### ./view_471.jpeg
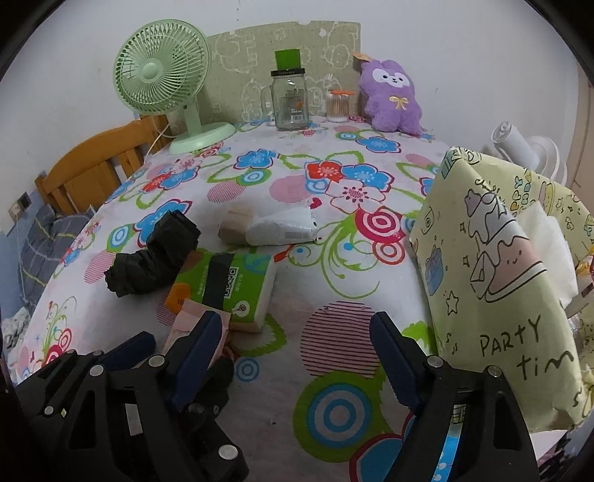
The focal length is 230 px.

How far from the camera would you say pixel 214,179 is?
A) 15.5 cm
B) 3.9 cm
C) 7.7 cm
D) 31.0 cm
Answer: D
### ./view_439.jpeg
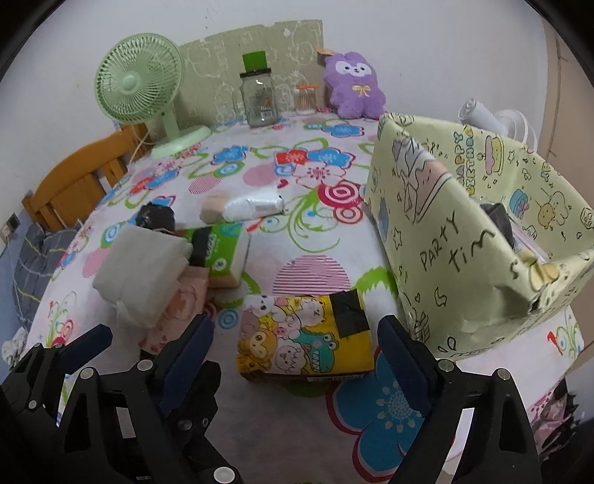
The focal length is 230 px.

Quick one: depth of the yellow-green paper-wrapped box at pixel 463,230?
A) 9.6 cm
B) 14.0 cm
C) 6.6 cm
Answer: C
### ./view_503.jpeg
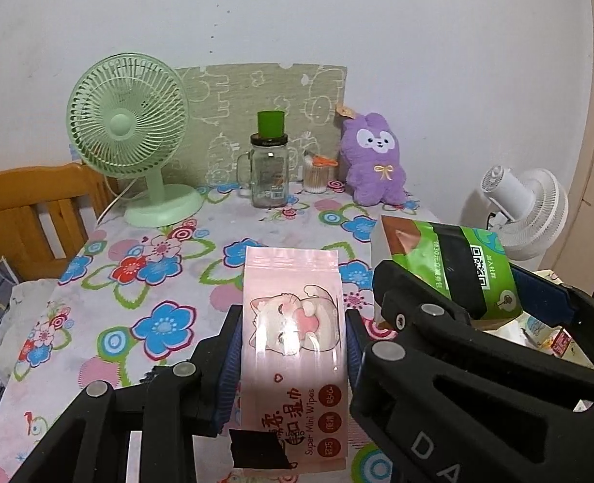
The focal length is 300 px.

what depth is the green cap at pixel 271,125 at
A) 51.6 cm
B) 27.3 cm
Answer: A
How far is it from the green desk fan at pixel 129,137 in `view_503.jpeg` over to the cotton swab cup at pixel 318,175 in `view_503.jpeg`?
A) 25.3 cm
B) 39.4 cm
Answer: B
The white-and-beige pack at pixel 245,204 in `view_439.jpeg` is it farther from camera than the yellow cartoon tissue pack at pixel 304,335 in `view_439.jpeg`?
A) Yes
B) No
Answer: A
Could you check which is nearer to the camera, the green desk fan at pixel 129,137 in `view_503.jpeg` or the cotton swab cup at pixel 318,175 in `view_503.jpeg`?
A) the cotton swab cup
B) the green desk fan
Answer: B
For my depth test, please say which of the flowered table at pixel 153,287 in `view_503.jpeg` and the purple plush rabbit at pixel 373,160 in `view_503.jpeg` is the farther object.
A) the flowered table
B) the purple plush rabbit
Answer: B
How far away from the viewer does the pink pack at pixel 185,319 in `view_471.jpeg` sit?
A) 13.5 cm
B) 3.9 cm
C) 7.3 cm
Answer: A
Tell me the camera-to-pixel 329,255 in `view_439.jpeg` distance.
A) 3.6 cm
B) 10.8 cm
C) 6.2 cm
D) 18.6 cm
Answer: D
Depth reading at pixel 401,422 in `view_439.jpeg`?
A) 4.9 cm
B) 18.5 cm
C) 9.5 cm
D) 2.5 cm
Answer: C
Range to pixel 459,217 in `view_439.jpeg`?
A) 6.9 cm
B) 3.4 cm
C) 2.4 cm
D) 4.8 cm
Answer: A
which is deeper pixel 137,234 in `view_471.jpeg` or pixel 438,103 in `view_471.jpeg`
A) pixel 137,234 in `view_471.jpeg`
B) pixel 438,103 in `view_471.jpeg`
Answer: B
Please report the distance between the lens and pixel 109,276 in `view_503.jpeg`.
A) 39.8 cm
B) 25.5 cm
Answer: A
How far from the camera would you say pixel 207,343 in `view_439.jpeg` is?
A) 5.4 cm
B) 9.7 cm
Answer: B
